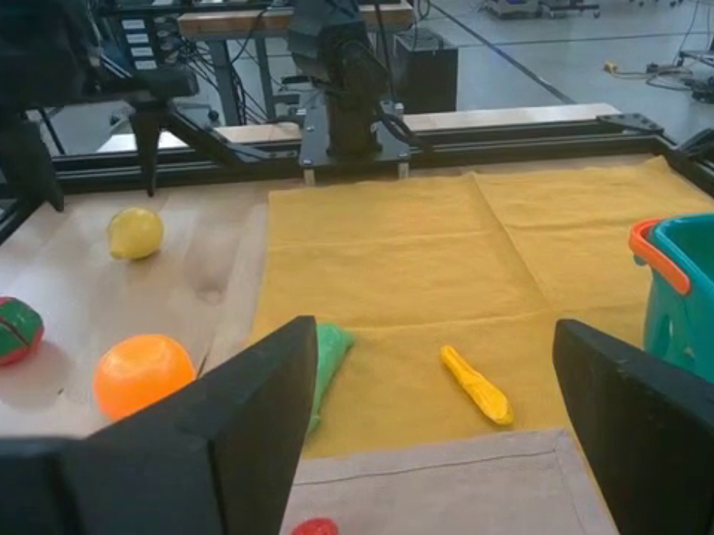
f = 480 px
Question: From this vantage point, how far off is point 46,407?
Answer: 31.3 cm

Question: From this vantage point, how far off is point 513,335?
Answer: 32.7 cm

Question: From this vantage point, how far off is point 436,312?
Answer: 35.3 cm

Question: From this vantage point, how far off is point 521,360?
Answer: 30.9 cm

Question: From this vantage point, how far off is point 222,185?
Answer: 55.4 cm

Question: From this vantage point, how far off is point 322,419?
Answer: 28.7 cm

Question: Camera distance of point 687,42?
Answer: 356.1 cm

